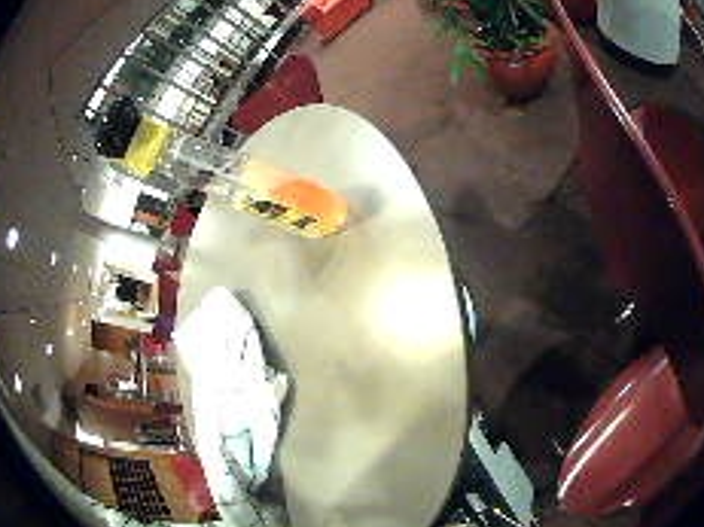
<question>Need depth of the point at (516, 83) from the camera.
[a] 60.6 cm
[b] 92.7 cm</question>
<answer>a</answer>
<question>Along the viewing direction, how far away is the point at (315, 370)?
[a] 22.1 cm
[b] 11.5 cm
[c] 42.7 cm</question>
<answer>a</answer>
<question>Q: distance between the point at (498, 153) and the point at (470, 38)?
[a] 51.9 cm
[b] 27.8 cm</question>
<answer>a</answer>
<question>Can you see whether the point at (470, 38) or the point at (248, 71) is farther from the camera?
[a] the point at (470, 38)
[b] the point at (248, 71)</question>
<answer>b</answer>
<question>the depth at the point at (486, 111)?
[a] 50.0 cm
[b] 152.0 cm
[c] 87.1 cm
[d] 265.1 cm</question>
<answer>c</answer>
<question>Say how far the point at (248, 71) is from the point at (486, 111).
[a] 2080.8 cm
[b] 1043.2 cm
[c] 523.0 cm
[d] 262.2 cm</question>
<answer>c</answer>
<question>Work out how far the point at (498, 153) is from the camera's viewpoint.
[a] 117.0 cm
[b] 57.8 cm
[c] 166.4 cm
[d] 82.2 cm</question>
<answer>d</answer>
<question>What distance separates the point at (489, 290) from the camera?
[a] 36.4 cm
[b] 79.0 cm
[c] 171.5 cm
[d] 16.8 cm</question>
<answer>b</answer>
